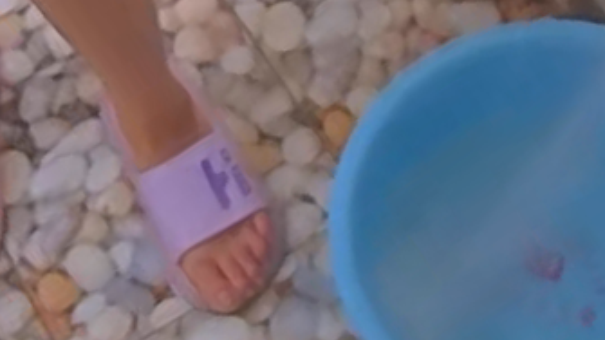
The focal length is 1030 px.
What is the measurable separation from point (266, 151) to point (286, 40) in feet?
0.42

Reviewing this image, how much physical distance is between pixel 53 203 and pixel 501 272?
16.94 inches

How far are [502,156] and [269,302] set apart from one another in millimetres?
249

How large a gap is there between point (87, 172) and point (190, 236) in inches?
5.84

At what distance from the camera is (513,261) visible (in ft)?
2.95

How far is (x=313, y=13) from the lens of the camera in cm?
108.7

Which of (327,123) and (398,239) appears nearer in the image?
(398,239)

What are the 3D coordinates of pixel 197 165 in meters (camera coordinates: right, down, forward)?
(-0.092, -0.003, 0.933)

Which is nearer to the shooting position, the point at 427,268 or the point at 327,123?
the point at 427,268

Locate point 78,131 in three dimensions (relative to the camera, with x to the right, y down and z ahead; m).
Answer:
(-0.217, -0.037, 1.041)

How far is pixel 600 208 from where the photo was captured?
0.87 meters

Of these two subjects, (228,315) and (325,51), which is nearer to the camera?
(228,315)

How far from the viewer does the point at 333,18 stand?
1078mm

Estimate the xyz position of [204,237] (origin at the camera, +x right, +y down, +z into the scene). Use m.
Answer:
(-0.086, 0.061, 0.934)

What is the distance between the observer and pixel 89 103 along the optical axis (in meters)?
1.07

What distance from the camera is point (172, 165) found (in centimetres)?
93.3

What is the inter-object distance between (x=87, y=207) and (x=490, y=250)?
15.13 inches

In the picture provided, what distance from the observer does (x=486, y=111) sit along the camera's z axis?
0.91 meters

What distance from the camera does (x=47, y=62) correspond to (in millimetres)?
1095

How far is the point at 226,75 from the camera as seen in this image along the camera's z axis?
1052 mm

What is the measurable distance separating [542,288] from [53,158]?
0.49 metres
